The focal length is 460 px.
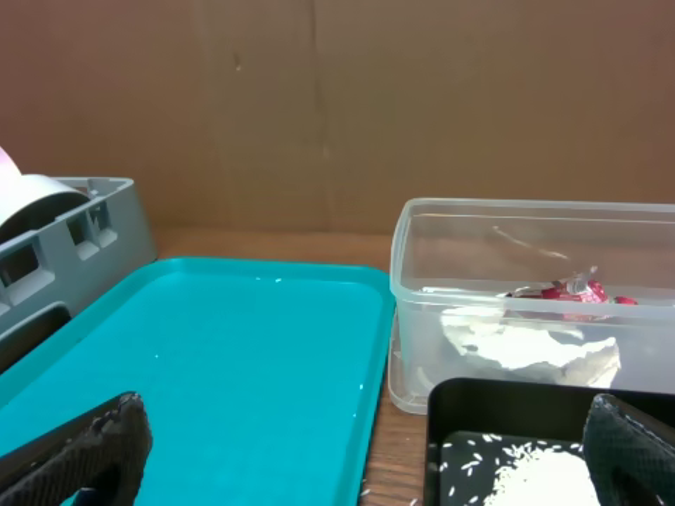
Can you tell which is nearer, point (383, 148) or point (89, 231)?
point (89, 231)

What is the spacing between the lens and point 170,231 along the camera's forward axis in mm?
688

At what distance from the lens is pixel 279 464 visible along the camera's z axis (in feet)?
0.987

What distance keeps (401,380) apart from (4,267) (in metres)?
0.350

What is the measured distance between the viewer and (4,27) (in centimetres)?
61.0

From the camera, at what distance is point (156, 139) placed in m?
0.634

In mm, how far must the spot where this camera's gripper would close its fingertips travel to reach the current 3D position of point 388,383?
264

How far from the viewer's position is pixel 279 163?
61.4 cm

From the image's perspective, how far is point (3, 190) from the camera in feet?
1.459

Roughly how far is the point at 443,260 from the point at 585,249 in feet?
0.456

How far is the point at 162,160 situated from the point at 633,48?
0.597m

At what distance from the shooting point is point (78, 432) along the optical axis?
0.251 ft

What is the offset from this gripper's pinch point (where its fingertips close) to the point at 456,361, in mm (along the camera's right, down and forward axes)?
(77, 41, 216)

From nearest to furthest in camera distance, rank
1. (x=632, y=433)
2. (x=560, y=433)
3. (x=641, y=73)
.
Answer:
(x=632, y=433), (x=560, y=433), (x=641, y=73)

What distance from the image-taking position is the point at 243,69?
0.570m

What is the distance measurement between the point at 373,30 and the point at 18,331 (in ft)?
1.528

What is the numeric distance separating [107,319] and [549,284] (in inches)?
17.81

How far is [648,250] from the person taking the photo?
0.424m

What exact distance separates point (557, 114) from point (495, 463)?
40.8 centimetres

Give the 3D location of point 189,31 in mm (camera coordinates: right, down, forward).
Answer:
(-180, -270, 563)

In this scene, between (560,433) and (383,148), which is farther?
(383,148)

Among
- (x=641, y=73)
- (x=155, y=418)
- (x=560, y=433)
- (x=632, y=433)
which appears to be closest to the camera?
(x=632, y=433)

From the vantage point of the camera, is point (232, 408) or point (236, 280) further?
point (236, 280)

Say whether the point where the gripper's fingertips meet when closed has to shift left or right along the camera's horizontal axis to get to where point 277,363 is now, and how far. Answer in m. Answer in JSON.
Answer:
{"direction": "left", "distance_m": 0.056}

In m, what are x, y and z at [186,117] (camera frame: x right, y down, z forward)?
(-0.198, -0.179, 0.612)

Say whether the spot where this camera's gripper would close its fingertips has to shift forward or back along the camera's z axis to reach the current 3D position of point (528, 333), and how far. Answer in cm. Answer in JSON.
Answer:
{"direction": "forward", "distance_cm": 19.8}

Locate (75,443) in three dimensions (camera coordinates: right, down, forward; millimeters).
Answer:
(-42, 30, 75)
